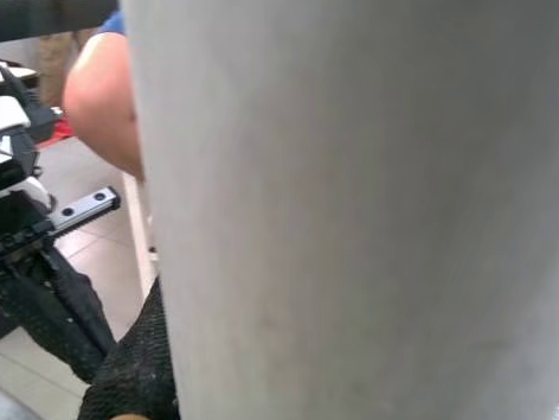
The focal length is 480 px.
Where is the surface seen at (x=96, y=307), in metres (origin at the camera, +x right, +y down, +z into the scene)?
(-0.085, 0.045, 0.221)

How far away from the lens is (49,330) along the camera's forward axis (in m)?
0.21

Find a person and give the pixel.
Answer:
(103,91)

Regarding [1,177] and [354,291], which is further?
[1,177]

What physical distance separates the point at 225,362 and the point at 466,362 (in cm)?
2.7

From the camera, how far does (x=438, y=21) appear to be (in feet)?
0.13

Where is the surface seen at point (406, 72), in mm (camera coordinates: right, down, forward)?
(11, -12, 41)

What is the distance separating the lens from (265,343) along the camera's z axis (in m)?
0.05

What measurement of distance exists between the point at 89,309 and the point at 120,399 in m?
0.17

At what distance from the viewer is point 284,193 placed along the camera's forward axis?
0.05 metres

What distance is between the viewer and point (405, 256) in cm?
4.7

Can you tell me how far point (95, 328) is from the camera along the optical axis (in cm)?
21.2

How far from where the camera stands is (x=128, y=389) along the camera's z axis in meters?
0.06

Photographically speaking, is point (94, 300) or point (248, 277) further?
point (94, 300)

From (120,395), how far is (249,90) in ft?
0.14

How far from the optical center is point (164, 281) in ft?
0.20

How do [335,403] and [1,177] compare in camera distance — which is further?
[1,177]

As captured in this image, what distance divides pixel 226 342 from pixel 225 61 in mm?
31
